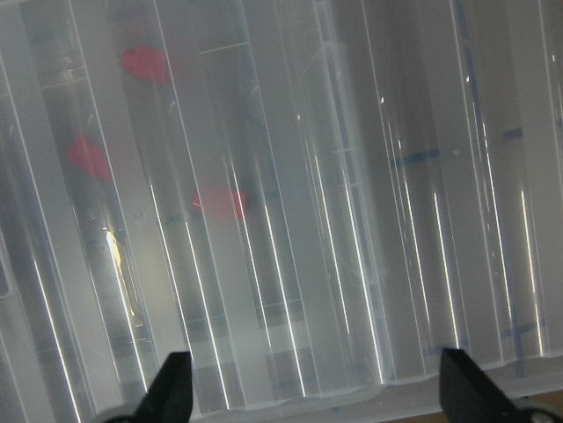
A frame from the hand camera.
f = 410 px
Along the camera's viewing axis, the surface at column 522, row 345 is 0.510 m out.
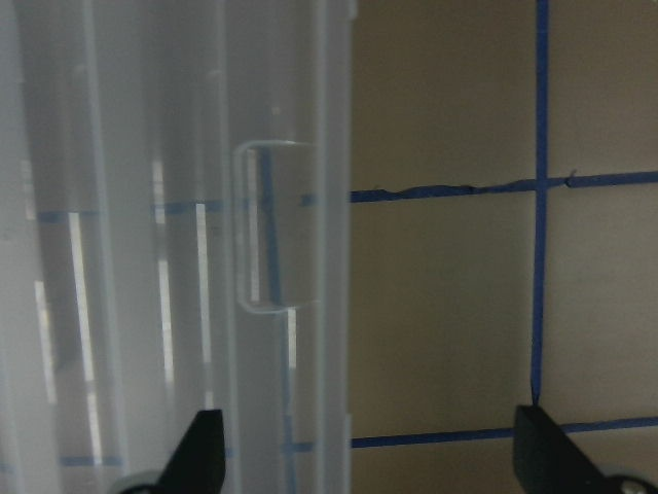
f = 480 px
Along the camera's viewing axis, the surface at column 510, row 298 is 0.434 m out.
